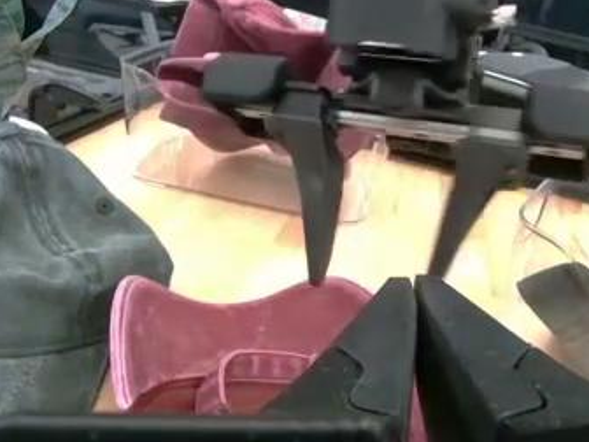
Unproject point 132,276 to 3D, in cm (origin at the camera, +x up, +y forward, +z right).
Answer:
(-3.1, 33.5, -9.0)

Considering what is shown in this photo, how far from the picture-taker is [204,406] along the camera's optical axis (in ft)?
0.94

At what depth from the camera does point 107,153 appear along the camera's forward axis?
607 millimetres

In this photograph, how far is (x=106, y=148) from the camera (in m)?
0.62

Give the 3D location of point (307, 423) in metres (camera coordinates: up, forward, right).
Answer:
(-0.012, 0.035, 0.001)

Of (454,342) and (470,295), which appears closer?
(454,342)

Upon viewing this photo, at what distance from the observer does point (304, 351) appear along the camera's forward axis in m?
0.35

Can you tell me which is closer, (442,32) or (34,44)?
(442,32)

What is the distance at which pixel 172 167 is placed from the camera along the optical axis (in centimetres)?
59.3

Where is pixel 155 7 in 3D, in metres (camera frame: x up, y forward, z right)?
(0.838, 2.277, -0.540)

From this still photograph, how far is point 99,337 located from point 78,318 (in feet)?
0.06

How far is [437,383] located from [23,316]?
0.26m

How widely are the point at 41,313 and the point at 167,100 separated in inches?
10.69

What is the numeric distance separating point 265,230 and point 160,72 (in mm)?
176

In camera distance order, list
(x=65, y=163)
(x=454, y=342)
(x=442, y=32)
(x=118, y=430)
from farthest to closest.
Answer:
(x=65, y=163), (x=442, y=32), (x=454, y=342), (x=118, y=430)

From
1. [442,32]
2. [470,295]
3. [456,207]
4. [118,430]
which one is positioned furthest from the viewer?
[470,295]

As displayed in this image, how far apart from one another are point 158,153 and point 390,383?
561 millimetres

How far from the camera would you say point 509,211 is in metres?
0.65

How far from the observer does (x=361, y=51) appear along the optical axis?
0.24 metres

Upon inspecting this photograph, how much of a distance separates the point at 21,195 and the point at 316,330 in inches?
7.45

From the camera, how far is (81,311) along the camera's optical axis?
0.31 m

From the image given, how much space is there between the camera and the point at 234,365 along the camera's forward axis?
0.32 metres
